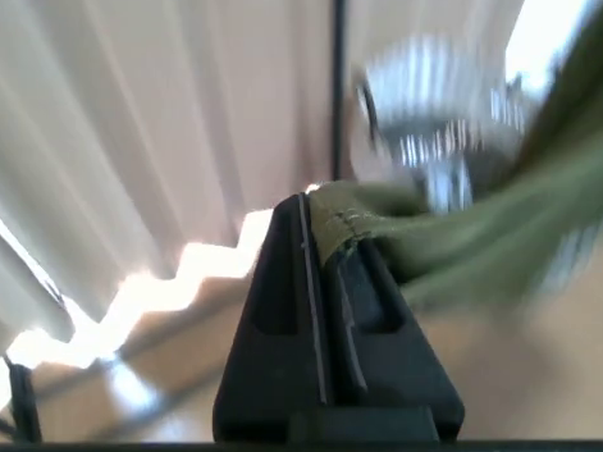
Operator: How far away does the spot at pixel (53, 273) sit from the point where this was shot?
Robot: Around 81.6 cm.
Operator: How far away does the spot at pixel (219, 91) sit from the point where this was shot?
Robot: Around 80.0 cm.
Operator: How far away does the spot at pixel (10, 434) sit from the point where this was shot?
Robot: Around 77.5 cm.
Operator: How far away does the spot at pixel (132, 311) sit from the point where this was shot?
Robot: Around 101.1 cm.
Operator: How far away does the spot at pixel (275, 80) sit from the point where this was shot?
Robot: Around 85.2 cm.
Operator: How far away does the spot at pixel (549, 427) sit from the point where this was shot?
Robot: Around 87.0 cm.
